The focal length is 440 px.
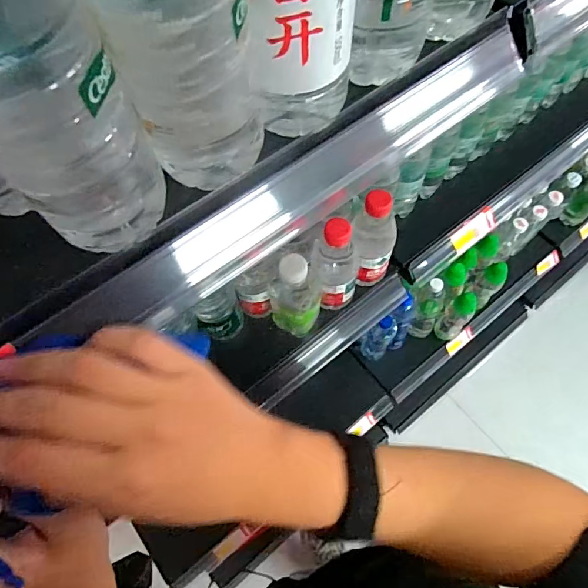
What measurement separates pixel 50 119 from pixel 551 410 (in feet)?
6.85

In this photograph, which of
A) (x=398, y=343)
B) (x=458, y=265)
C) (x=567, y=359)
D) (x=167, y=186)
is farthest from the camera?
(x=567, y=359)

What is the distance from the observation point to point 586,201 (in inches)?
47.94

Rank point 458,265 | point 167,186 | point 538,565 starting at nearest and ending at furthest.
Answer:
point 167,186 < point 538,565 < point 458,265

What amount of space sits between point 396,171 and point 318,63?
14.68 inches

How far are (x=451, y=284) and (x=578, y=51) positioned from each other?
510 millimetres

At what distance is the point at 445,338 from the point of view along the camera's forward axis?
116.7 cm

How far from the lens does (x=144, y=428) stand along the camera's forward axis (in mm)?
205

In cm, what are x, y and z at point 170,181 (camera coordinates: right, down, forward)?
(-6.9, -6.2, 24.3)

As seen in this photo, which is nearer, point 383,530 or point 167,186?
point 167,186

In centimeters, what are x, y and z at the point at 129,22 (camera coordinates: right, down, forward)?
(-5.9, -9.8, 15.8)

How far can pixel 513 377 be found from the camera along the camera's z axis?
6.066 feet

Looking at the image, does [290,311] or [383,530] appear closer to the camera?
[383,530]

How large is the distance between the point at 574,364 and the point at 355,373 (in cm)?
114.5

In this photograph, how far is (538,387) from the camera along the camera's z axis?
183.5 cm

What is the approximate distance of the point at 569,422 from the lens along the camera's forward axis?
1792mm

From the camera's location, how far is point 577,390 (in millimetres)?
1785

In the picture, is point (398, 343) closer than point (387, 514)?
No

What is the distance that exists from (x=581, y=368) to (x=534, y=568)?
1789 millimetres

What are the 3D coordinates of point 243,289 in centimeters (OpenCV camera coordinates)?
(-6.7, -0.7, 57.6)

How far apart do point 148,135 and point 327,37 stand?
0.10m

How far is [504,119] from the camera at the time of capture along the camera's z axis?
0.68 metres

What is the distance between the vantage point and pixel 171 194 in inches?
9.65
